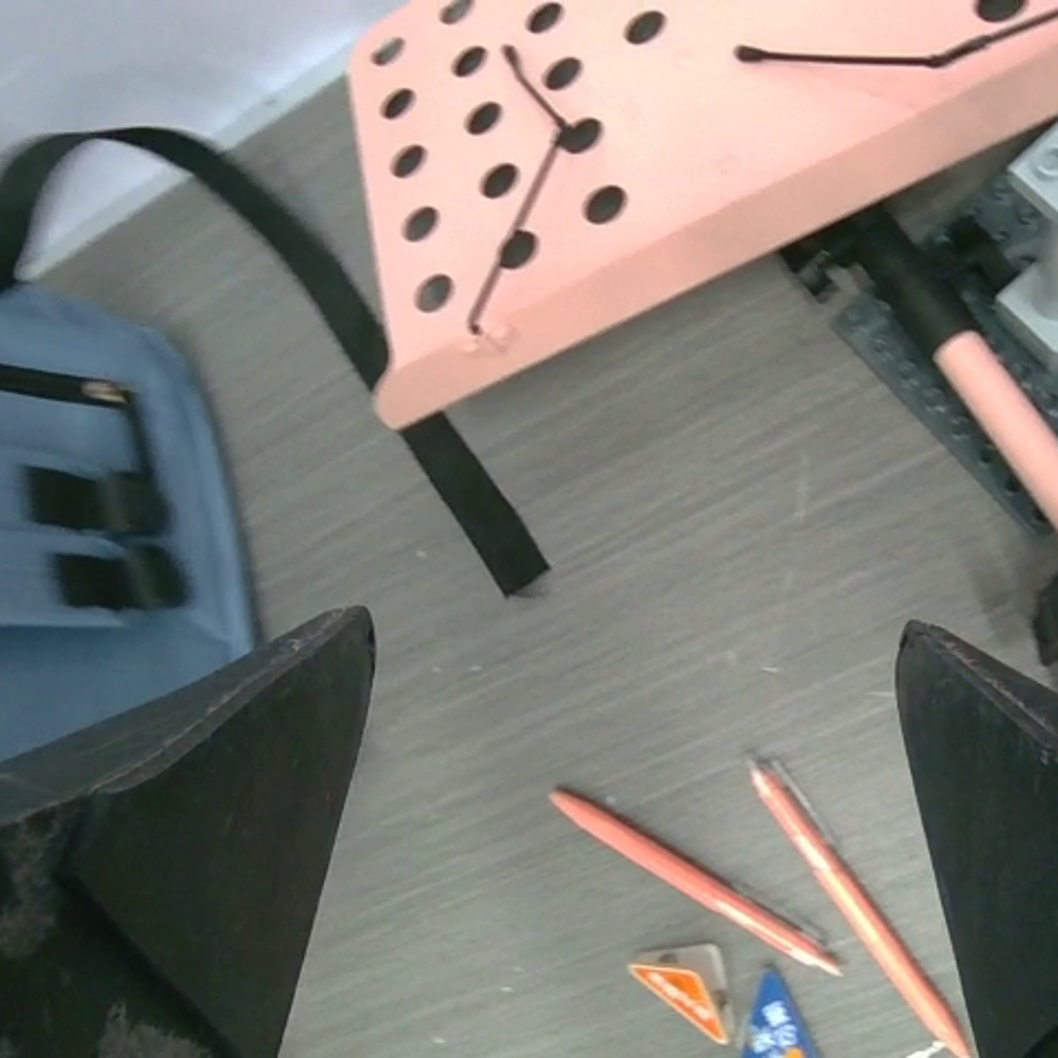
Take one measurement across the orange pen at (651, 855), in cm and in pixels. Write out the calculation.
Actual size ~ 14.5 cm
Opposite edges: (551, 793), (838, 970)
Apparent size = sqrt((838 - 551)**2 + (970 - 793)**2) = 337 px
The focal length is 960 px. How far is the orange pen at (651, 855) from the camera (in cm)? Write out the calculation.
Distance = focal length * actual size / apparent size = 960 * 14.5 / 337 = 41.3 cm
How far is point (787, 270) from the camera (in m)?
0.43
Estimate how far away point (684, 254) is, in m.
0.36
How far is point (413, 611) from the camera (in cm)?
47.7
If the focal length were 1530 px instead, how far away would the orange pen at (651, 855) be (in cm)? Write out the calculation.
Distance = focal length * actual size / apparent size = 1530 * 14.5 / 337 = 65.8 cm
